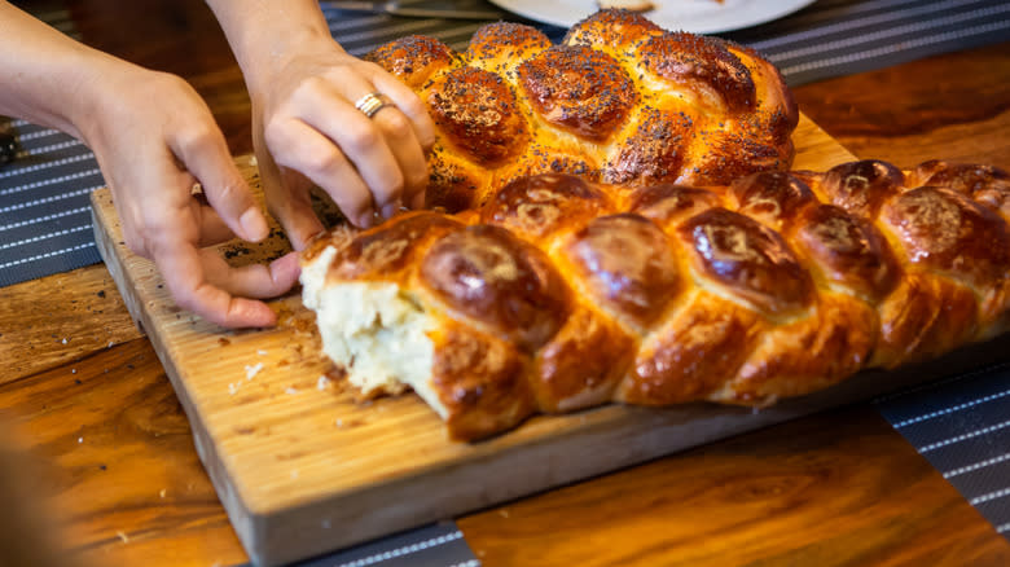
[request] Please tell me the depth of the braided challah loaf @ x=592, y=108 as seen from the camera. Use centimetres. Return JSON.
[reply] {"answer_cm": 84.8}
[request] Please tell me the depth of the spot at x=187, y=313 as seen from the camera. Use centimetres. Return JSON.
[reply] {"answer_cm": 80.4}
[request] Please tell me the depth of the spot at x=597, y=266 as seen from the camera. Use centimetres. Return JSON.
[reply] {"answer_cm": 73.4}
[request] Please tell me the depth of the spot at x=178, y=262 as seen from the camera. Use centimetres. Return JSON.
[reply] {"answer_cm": 76.0}
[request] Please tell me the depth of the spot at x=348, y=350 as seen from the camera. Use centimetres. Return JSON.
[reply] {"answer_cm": 76.2}
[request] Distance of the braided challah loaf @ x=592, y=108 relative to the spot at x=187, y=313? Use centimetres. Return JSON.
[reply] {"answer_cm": 26.2}
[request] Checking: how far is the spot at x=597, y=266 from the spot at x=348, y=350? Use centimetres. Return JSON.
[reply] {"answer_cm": 14.0}
